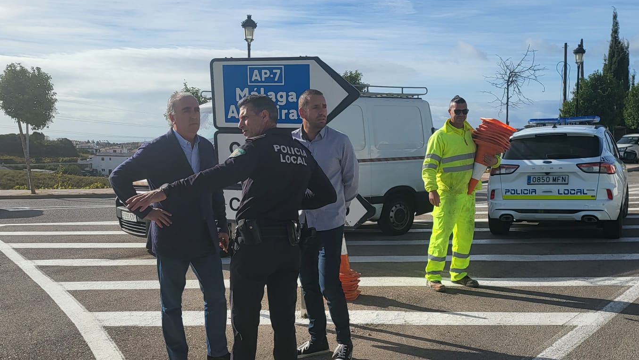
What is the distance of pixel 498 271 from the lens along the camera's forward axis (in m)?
7.96

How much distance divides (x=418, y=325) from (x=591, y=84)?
129ft

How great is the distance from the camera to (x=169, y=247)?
178 inches

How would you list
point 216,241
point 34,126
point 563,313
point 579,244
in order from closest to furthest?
1. point 216,241
2. point 563,313
3. point 579,244
4. point 34,126

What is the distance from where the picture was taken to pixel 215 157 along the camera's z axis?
4833 mm

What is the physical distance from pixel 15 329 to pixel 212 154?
2.60 metres

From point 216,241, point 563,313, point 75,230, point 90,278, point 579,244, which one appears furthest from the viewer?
point 75,230

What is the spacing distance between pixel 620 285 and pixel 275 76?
4.26 metres

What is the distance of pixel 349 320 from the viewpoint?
495cm

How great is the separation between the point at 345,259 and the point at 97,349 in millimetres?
2480

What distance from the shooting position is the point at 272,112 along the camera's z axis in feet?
13.1

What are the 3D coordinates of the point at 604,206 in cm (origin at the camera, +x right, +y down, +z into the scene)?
(404, 37, 946)

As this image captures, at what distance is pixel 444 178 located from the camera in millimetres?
6892

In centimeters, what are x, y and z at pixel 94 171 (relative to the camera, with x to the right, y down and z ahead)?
(-2465, -87, 7291)

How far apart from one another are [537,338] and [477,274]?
2.51m

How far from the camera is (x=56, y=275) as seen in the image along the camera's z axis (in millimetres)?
8278

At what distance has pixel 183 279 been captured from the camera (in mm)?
4646

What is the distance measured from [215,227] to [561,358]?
8.77ft

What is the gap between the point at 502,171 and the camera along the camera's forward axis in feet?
32.7

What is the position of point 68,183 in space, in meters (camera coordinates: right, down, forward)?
(-12.40, 0.17, 32.84)

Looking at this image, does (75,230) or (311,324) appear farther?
(75,230)

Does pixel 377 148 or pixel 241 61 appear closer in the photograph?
pixel 241 61
